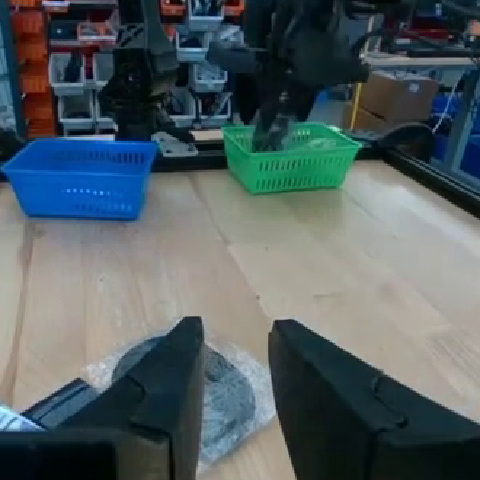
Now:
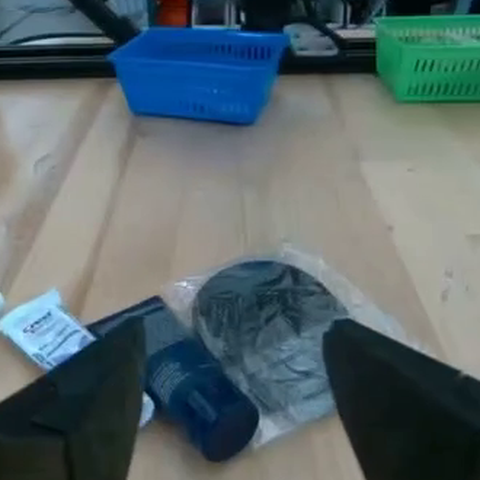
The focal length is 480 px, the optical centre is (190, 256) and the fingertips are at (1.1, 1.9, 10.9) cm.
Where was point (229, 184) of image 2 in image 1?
[124, 273]
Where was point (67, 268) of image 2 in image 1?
out of view
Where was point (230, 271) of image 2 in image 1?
[138, 348]
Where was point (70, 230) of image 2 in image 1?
out of view
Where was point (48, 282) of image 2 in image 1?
out of view
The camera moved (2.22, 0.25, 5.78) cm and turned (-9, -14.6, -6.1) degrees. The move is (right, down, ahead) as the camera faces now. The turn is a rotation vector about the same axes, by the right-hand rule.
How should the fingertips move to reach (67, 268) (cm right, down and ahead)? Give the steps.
Same point in image 1: out of view, so can't triangulate
Depth by eye ≈ 28.9 cm
Right of the camera = (x − centre x) × depth ÷ focal length = (67 − 190) × 28.9 ÷ 480 = -7.4 cm
Down from the camera = (y − centre y) × depth ÷ focal length = (268 − 256) × 28.9 ÷ 480 = 0.7 cm
Offset = (right, down, depth) − fingertips = (-7.4, 0.7, 28.9) − (1.1, 1.9, 10.9) = (-8.5, -1.2, 18.0) cm
Would the fingertips close on that exact spot? no
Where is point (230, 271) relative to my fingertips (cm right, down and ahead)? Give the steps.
Same point in image 1: (138, 348)
Lens distortion: small
Corrected for the turn = (138, 348) rotated by (9, 14.6, 6.1) degrees = (255, 272)
Disparity in x = 255 − 230 = 25 px
Pixels from centre = 255 − 190 = 65 px
Depth = (focal length × move right − pixels from centre × move ahead) ÷ disparity = (480 × 2.22 − 65 × 5.78) ÷ 25 = (1065.6 − 375.7) ÷ 25 = 689.9 ÷ 25 = 27.6 cm
Right of the camera = (x − centre x) × depth ÷ focal length = (230 − 190) × 27.6 ÷ 480 = 2.3 cm
Down from the camera = (y − centre y) × depth ÷ focal length = (271 − 256) × 27.6 ÷ 480 = 0.9 cm
Offset = (right, down, depth) − fingertips = (2.3, 0.9, 27.6) − (1.1, 1.9, 10.9) = (1.2, -1.0, 16.7) cm
Would the fingertips close on that exact spot? no
